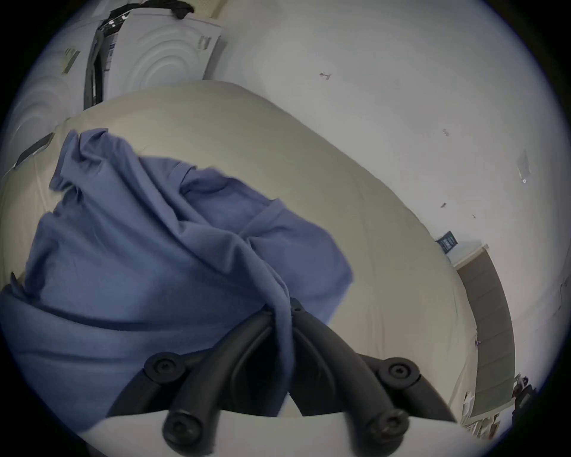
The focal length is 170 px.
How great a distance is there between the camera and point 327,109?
0.68m

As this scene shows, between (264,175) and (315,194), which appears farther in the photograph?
(315,194)

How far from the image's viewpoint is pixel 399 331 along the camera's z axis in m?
0.21

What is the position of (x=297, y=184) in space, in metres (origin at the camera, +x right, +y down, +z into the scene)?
(0.022, -0.082, 0.306)

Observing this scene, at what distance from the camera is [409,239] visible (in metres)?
0.47

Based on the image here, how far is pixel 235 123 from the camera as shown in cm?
35.3

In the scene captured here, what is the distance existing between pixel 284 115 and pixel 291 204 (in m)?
0.59

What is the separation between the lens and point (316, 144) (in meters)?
0.54

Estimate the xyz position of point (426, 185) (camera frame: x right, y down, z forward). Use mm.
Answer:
(794, -245, 713)

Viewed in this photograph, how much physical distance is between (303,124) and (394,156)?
49.8 cm

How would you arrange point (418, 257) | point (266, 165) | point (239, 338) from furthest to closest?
1. point (418, 257)
2. point (266, 165)
3. point (239, 338)

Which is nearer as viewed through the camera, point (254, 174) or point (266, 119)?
point (254, 174)

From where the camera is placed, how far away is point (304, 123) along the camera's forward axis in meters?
0.75

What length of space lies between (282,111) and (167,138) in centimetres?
65.8

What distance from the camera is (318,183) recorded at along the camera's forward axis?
0.35m

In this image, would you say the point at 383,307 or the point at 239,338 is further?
the point at 383,307

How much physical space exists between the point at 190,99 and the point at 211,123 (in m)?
0.19

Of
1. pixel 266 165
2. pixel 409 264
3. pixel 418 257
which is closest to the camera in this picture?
pixel 266 165

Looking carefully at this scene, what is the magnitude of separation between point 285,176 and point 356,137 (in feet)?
2.13

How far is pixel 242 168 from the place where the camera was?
258 millimetres

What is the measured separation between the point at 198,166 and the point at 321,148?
0.46 m

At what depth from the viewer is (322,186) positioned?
0.35 metres

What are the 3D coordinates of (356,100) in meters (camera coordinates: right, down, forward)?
(0.336, -0.613, 0.603)
